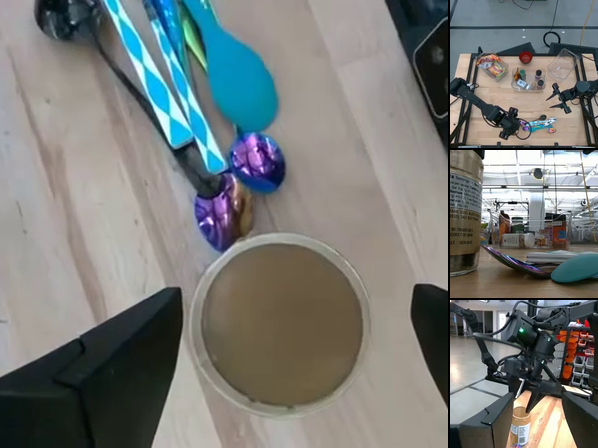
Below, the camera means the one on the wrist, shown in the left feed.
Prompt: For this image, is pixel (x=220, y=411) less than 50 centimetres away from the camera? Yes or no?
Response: Yes

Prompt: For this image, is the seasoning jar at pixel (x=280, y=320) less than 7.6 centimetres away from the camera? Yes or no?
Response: No

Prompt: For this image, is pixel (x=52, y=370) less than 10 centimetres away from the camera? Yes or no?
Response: Yes

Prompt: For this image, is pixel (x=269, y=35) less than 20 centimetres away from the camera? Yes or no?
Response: No

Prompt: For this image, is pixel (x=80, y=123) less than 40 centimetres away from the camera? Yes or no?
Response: Yes

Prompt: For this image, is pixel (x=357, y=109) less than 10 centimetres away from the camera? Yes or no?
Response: No

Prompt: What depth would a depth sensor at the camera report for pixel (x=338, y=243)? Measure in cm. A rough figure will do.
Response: 23

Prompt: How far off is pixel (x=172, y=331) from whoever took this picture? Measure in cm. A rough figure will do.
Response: 10

